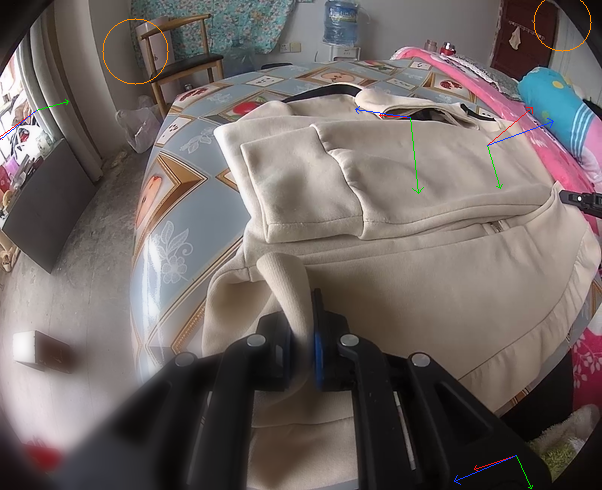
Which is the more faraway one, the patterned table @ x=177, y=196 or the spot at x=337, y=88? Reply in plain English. In this photo, of the patterned table @ x=177, y=196 and the spot at x=337, y=88, the more distant one is the spot at x=337, y=88.
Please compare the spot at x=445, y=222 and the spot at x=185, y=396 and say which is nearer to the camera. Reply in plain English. Of the spot at x=445, y=222 and the spot at x=185, y=396, the one in front from the camera's view is the spot at x=185, y=396.
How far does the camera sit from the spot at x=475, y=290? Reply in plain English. From where the picture was taken, the spot at x=475, y=290 is about 12.3 centimeters away.
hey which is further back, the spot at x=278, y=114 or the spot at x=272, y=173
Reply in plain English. Between the spot at x=278, y=114 and the spot at x=272, y=173, the one lying at greater depth is the spot at x=278, y=114.
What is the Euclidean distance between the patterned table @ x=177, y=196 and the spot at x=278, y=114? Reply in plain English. The estimated distance from the spot at x=278, y=114 to the patterned table @ x=177, y=196 is 14.1 centimeters.
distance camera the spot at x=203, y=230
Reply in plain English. In this image, the depth of the spot at x=203, y=230 is roughly 16.5 centimeters.
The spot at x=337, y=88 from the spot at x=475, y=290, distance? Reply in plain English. The segment joining the spot at x=337, y=88 and the spot at x=475, y=290 has a length of 28.6 centimeters.
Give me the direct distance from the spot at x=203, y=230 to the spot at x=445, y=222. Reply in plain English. distance from the spot at x=203, y=230 to the spot at x=445, y=222 is roughly 18.0 centimeters
